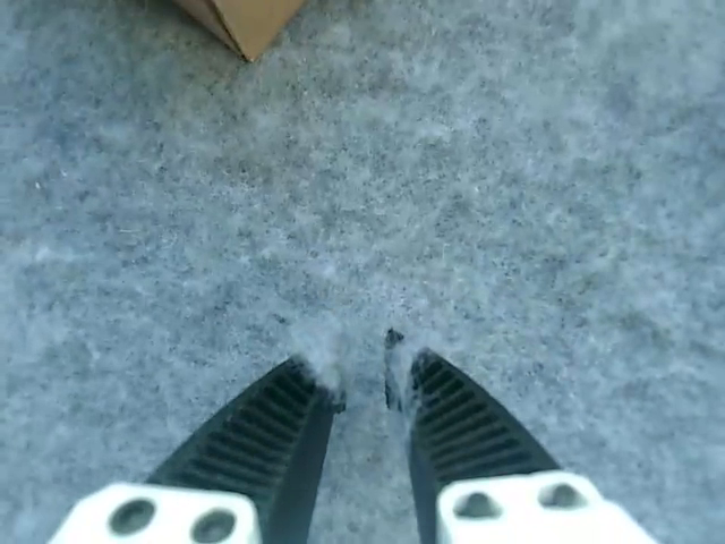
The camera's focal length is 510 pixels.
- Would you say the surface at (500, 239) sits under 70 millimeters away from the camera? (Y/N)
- N
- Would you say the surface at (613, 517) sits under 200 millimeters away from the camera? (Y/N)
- Y
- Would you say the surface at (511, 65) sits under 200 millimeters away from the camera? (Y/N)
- Y
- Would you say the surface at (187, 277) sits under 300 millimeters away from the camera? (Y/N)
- Y
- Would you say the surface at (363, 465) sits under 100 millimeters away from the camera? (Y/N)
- N
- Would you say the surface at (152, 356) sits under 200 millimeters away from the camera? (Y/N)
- Y
